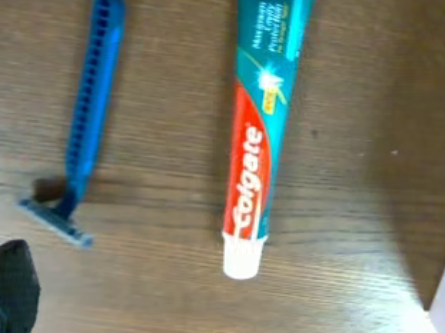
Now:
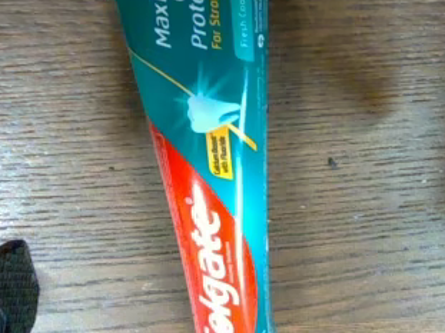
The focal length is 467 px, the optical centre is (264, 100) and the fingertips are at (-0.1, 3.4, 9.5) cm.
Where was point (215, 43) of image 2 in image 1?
[278, 50]
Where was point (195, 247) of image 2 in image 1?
[243, 152]
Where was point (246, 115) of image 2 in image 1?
[285, 85]
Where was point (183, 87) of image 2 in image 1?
[260, 67]
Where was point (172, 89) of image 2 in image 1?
[254, 67]
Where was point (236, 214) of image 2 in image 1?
[270, 135]
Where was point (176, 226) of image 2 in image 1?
[235, 140]
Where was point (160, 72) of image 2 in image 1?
[251, 58]
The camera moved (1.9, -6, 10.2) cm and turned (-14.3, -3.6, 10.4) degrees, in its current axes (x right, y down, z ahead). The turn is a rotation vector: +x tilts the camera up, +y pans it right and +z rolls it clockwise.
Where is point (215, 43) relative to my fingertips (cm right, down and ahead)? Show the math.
Match in image 1: (278, 50)
Lens distortion: small
Corrected for the turn = (278, 50) rotated by (14.3, 3.6, -10.4) degrees = (288, -78)
Shift in y = -78 − 43 = -121 px
Pixels from centre = -78 − 100 = -178 px
Depth = (focal length × move down − pixels from centre × move ahead) ÷ shift = (467 × (-6) − (-178) × 10.2) ÷ (-121) = (-2802 − (-1815.6)) ÷ (-121) = -986.4 ÷ (-121) = 8.2 cm
Right of the camera = (x − centre x) × depth ÷ focal length = (215 − 264) × 8.2 ÷ 467 = -0.9 cm
Down from the camera = (y − centre y) × depth ÷ focal length = (43 − 100) × 8.2 ÷ 467 = -1.0 cm
From the fingertips = (right, down, depth) − fingertips = (-0.9, -1.0, 8.2) − (-0.1, 3.4, 9.5) = (-0.8, -4.4, -1.3) cm
Between the fingers? no
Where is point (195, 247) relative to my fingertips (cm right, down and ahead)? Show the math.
Match in image 1: (243, 152)
Lens distortion: small
Corrected for the turn = (243, 152) rotated by (14.3, 3.6, -10.4) degrees = (271, 36)
Shift in y = 36 − 247 = -211 px
Pixels from centre = 36 − 100 = -64 px
Depth = (focal length × move down − pixels from centre × move ahead) ÷ shift = (467 × (-6) − (-64) × 10.2) ÷ (-211) = (-2802 − (-652.8)) ÷ (-211) = -2149.2 ÷ (-211) = 10.2 cm
Right of the camera = (x − centre x) × depth ÷ focal length = (195 − 264) × 10.2 ÷ 467 = -1.5 cm
Down from the camera = (y − centre y) × depth ÷ focal length = (247 − 100) × 10.2 ÷ 467 = 3.2 cm
From the fingertips = (right, down, depth) − fingertips = (-1.5, 3.2, 10.2) − (-0.1, 3.4, 9.5) = (-1.4, -0.2, 0.7) cm
Between the fingers? maybe
